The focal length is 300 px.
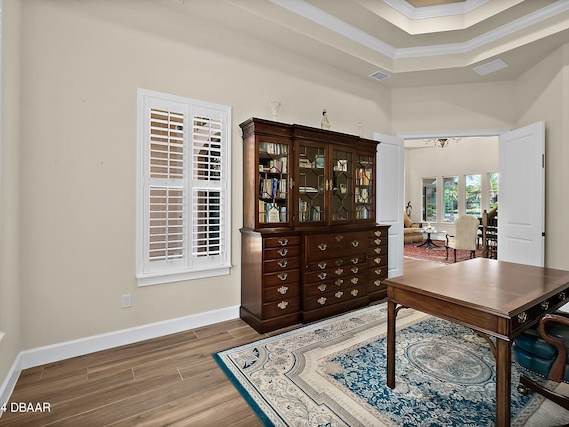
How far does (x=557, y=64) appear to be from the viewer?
363cm

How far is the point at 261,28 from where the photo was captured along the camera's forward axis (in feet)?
10.7

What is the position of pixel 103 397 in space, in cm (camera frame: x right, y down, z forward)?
(-122, 125, 205)

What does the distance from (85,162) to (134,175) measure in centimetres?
39

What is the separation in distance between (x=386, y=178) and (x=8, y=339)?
4531 millimetres

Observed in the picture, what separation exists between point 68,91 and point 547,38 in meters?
5.02

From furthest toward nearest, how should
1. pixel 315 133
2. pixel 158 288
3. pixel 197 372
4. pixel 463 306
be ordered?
1. pixel 315 133
2. pixel 158 288
3. pixel 197 372
4. pixel 463 306

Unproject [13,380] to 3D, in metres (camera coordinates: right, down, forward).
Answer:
(-1.93, 1.19, 2.17)

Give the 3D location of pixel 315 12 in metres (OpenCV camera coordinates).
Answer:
(0.35, -2.26, 3.34)

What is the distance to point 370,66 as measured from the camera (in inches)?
161

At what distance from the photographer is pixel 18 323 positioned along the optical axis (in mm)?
2331

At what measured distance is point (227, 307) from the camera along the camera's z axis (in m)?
3.36

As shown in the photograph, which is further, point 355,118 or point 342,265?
point 355,118

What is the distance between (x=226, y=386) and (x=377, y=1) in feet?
13.2

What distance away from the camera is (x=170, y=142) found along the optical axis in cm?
299

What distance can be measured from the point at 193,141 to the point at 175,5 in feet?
4.18

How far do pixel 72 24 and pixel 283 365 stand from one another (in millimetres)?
3337

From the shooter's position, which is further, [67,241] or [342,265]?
[342,265]

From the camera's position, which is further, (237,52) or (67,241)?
(237,52)

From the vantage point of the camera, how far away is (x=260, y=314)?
119 inches

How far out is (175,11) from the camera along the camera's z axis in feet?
9.74

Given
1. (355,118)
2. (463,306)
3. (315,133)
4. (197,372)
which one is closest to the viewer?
(463,306)

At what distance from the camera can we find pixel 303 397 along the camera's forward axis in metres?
1.99
